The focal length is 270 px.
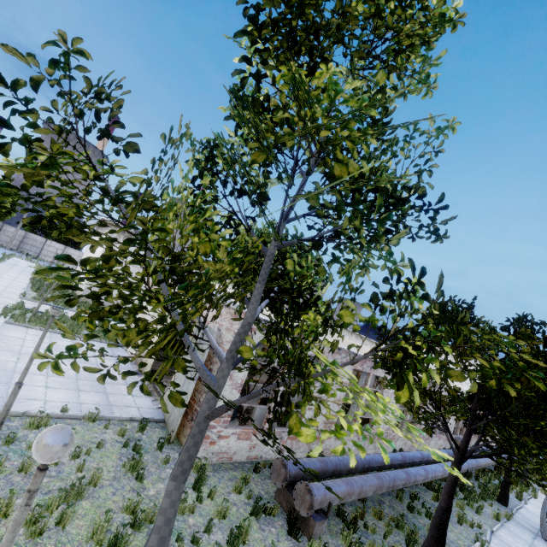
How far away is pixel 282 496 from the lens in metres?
8.30

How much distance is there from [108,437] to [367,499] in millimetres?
9638

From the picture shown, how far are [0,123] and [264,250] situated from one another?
3.39 m

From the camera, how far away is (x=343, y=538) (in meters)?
7.70

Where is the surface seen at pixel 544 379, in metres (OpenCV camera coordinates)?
(6.95, 2.72, 7.00)

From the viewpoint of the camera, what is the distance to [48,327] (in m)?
7.18

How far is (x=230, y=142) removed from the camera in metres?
5.62

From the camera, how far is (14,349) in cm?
1158

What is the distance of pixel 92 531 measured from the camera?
520cm

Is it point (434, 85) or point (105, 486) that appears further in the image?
point (105, 486)

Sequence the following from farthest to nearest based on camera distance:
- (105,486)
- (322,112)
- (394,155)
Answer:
(105,486) → (394,155) → (322,112)

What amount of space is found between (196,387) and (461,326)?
9980 millimetres

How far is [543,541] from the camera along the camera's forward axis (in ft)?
41.9

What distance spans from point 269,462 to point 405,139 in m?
11.4

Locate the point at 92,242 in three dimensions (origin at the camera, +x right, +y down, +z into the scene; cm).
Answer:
(-148, -25, 223)

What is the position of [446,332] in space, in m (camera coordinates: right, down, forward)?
(1.35, 0.46, 2.13)

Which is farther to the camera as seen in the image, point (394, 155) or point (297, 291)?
point (297, 291)

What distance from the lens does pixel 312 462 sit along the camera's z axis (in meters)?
8.87

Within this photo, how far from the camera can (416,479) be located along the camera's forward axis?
11.3 meters

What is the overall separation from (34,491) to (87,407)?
8613 millimetres

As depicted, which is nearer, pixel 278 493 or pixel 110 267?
pixel 110 267

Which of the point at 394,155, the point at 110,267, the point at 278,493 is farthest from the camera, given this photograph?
the point at 278,493

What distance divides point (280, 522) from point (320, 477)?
1953mm
